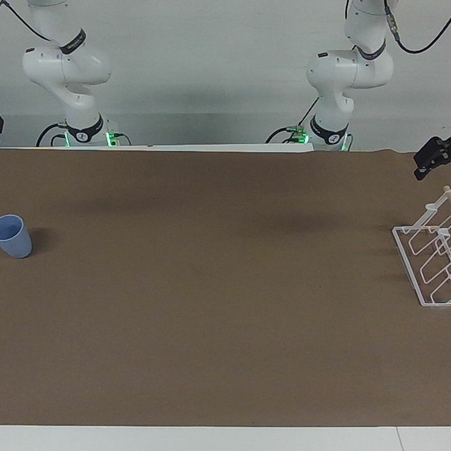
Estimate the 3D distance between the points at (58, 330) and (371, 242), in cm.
82.9
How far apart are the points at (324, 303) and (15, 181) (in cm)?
93.9
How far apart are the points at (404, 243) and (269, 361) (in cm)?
50.5
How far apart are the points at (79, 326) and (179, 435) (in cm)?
33.0
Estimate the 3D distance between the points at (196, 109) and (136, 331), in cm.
126.4
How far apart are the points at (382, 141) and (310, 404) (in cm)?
167.1
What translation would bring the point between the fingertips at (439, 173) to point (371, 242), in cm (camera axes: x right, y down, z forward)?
-0.4, 14.5, 29.4
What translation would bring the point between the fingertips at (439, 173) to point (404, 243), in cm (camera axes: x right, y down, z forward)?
8.4, 14.9, 29.0
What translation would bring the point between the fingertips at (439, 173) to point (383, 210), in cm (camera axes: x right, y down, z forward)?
5.8, 5.8, 35.7
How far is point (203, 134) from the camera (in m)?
2.005
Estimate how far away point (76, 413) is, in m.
0.792
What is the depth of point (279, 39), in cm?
160.0
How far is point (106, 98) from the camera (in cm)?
179.4
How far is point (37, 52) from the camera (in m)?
1.078
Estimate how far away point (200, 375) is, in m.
0.841
